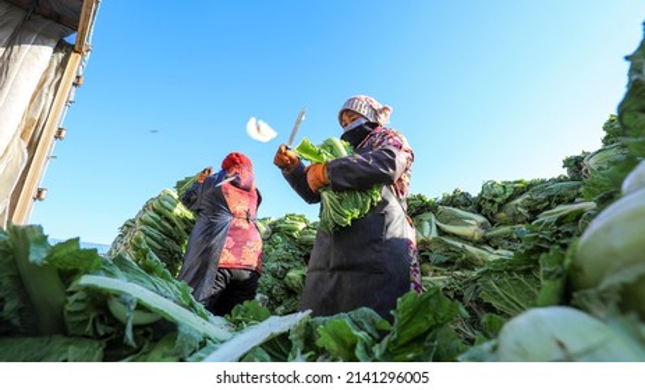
[request] How far into the scene is the pink knit hat at [367, 109], counting from the camera?
[reply] 3.18 m.
[request] Determine the physical width of the cabbage being held.
[reply] 0.28 m.
[request] Looking at the worker in red headscarf at [223, 236], how wide is it?
[reply] 0.54 m.
